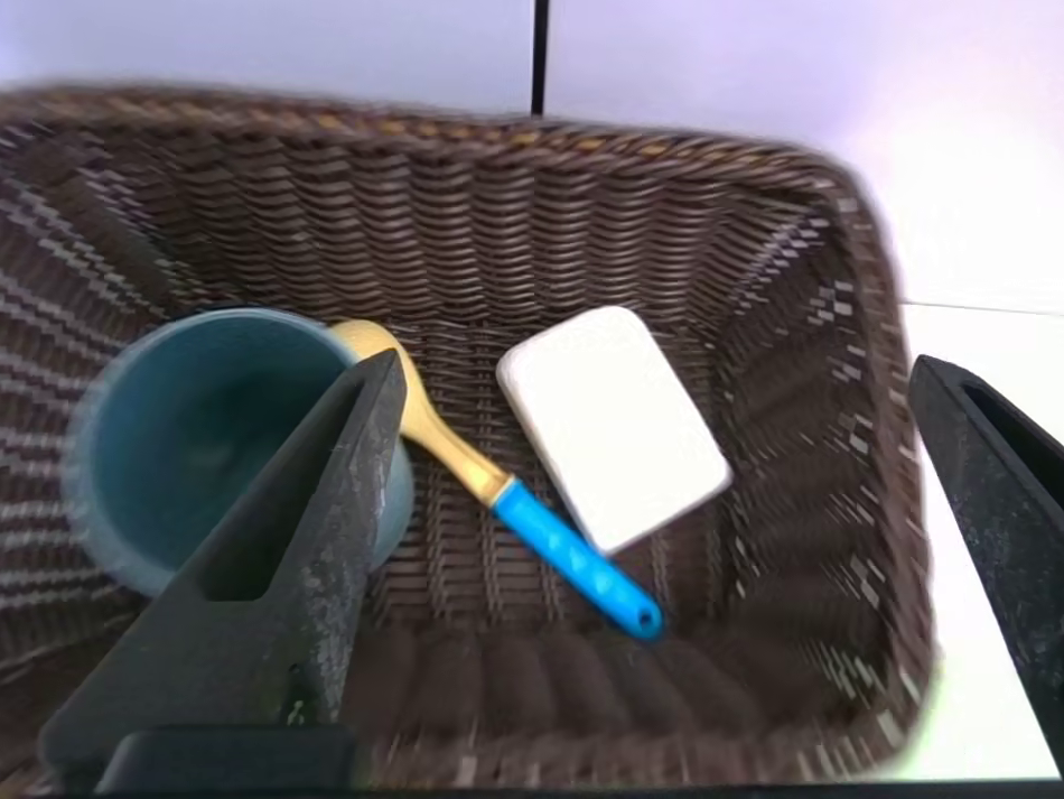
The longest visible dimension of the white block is 3.5 in.
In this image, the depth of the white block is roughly 11.1 in.
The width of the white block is 2.5 in.
